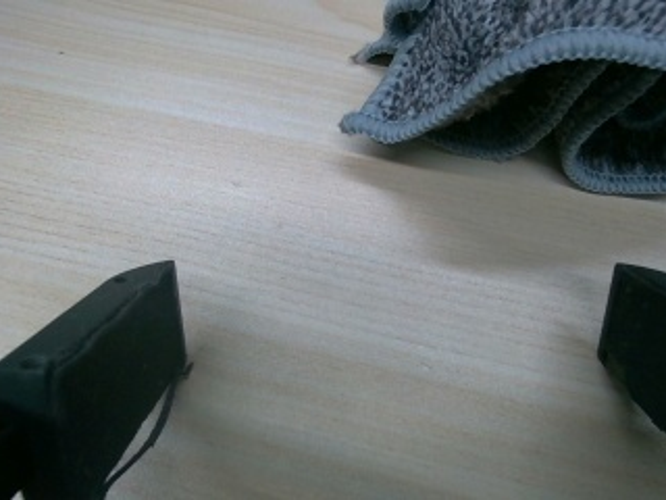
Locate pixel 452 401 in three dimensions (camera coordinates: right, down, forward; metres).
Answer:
(0.025, 0.031, 0.092)

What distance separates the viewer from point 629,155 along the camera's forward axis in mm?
111

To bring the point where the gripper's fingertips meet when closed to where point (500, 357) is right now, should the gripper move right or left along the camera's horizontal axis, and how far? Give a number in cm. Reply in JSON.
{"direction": "right", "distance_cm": 2.3}

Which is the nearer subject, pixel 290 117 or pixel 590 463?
pixel 590 463

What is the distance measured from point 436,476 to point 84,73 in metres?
0.15

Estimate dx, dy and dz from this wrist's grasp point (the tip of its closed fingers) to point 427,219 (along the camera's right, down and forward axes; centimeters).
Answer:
(1.0, -1.4, 0.0)

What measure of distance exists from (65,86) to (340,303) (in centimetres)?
10.8

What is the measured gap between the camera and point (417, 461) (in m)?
0.09

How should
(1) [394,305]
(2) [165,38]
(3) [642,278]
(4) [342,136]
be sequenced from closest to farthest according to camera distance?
(3) [642,278] < (1) [394,305] < (4) [342,136] < (2) [165,38]

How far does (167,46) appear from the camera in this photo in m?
0.14

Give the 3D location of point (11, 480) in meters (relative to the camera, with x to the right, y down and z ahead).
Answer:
(-0.037, 0.027, 0.054)

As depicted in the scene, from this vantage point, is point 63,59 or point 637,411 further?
point 63,59

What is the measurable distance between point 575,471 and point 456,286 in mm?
43

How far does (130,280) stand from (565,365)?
0.286 feet

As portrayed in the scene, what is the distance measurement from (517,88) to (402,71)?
0.097 ft

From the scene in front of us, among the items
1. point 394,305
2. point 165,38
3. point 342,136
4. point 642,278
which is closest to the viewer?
point 642,278

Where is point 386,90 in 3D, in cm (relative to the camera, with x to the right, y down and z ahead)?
(1.3, -4.0, 11.4)

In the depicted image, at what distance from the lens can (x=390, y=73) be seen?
116 millimetres

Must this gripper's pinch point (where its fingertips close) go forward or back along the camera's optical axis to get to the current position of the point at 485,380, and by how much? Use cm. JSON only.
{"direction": "back", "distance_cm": 1.8}

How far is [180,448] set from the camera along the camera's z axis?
90 mm

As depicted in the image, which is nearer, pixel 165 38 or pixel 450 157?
pixel 450 157

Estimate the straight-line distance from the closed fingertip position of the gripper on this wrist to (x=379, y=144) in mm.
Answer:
37

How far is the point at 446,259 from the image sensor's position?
0.350 ft

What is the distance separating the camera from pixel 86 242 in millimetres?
112

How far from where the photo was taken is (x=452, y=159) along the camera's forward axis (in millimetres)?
120

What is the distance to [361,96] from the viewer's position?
5.21 inches
